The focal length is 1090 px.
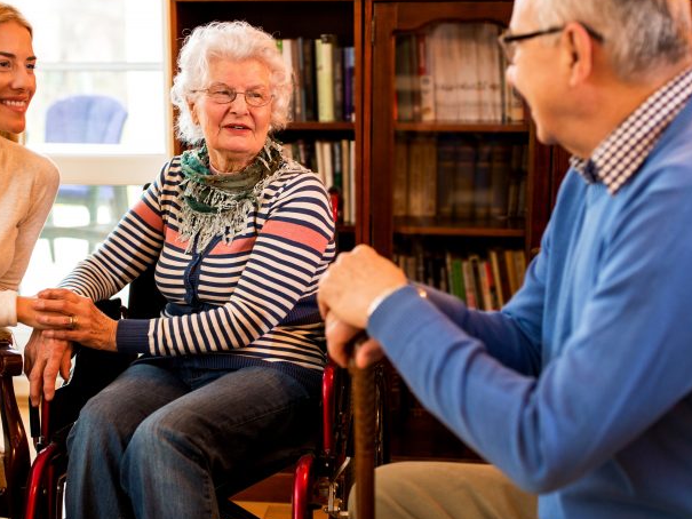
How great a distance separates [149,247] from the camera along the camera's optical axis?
2.27 m

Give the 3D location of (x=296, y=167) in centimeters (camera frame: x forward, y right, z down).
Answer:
(218, -10, -18)

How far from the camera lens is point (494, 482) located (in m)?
1.56

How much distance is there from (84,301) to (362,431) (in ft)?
2.76

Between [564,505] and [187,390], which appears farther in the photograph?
[187,390]

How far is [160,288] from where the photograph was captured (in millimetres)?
2190

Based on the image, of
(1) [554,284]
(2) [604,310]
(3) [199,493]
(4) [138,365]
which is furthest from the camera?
(4) [138,365]

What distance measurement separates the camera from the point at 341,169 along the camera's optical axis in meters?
3.08

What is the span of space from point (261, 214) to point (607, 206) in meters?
0.98

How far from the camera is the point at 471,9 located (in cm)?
293

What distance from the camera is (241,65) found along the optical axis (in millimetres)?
2158

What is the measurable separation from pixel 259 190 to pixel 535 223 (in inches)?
44.3

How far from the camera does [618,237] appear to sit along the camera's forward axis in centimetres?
116

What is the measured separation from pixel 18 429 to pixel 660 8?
132 centimetres

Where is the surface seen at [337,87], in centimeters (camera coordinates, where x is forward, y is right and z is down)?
(305, -2, -48)

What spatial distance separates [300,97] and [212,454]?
1446mm

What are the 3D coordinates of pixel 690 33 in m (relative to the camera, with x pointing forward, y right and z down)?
(1.23, 0.39, -0.25)

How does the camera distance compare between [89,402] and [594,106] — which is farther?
[89,402]

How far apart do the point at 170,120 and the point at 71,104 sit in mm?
662

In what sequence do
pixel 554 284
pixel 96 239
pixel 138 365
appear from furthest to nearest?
pixel 96 239 → pixel 138 365 → pixel 554 284

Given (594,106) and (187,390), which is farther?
(187,390)

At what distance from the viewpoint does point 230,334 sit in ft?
6.68

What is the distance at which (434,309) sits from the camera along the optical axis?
4.15 feet
